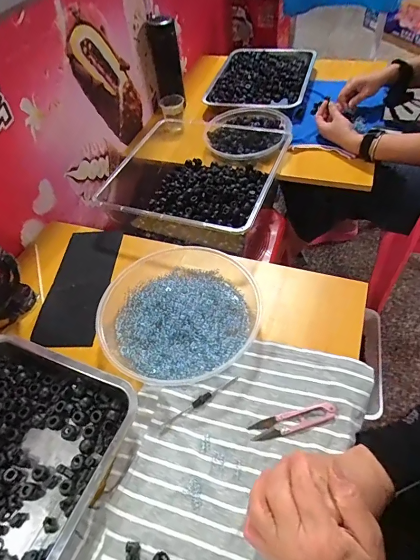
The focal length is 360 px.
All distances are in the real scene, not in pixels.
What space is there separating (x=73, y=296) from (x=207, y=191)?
32.2 centimetres

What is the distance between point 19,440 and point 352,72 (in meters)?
1.359

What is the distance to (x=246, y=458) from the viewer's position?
41.3 cm

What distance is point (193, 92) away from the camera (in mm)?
1301

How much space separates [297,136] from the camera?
2.863ft

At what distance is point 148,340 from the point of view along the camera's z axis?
504 millimetres

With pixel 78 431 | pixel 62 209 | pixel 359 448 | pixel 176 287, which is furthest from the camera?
pixel 62 209

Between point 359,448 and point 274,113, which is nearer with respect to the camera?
point 359,448

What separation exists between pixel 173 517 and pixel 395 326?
3.117ft

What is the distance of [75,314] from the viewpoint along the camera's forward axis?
22.35 inches

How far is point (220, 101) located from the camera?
98.0 cm

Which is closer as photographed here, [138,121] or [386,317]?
[138,121]

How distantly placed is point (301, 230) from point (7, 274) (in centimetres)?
82.0

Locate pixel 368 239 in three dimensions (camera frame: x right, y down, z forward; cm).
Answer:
(57.6, -14.7, 131.7)

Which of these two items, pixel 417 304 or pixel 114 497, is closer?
pixel 114 497

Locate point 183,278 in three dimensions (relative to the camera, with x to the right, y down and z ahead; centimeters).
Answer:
(-4.2, -0.2, 57.6)

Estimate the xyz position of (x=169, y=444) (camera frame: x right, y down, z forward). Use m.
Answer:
(-0.048, 0.195, 0.431)

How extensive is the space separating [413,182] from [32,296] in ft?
2.721

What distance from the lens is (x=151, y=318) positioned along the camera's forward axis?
1.715 feet

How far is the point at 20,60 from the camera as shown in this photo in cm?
59.4

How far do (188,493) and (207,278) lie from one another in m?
0.294

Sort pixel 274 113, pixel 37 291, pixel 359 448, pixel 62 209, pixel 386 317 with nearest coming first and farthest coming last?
1. pixel 359 448
2. pixel 37 291
3. pixel 62 209
4. pixel 274 113
5. pixel 386 317

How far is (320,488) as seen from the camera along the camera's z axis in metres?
0.322
